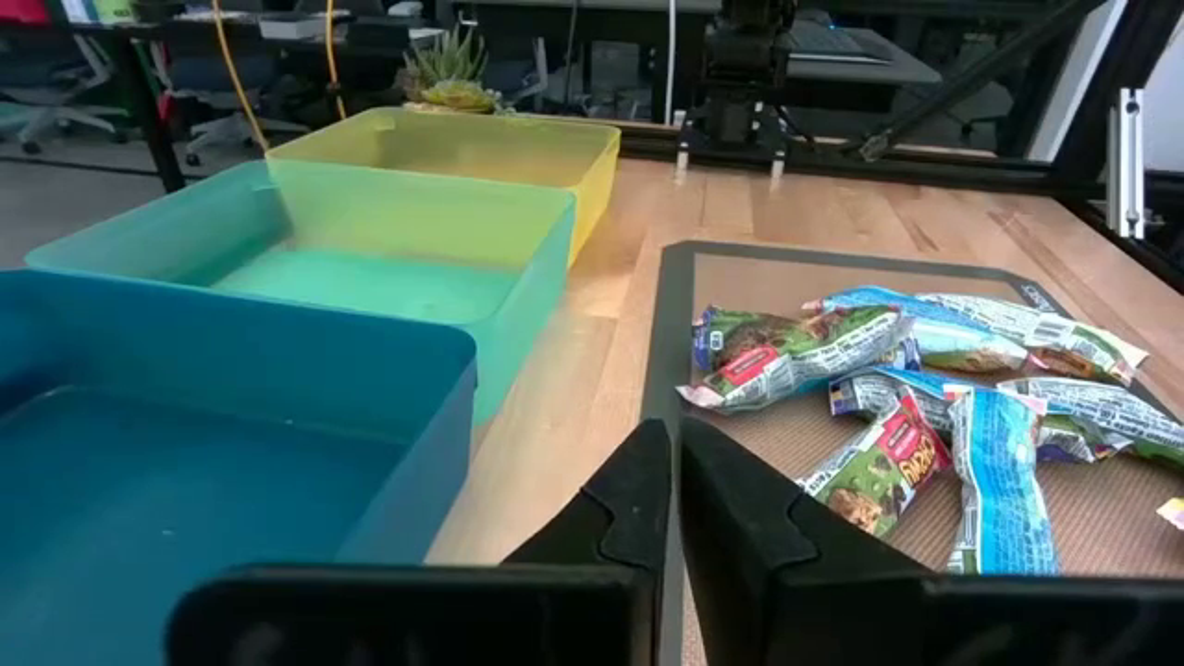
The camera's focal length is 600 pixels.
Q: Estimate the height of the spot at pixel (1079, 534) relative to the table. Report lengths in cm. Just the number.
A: 0.0
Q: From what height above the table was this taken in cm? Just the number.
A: 20.4
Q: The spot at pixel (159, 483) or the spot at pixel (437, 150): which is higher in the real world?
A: spot at pixel (437, 150)
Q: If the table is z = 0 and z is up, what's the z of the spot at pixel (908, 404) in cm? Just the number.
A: 2.4
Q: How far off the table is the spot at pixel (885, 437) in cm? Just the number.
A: 2.6
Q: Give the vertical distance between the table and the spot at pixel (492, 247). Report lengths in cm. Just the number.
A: 2.1
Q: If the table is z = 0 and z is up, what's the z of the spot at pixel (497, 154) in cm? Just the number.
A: 3.6
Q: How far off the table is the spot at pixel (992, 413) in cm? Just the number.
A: 3.1
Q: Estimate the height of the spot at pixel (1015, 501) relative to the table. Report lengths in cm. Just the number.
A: 2.3
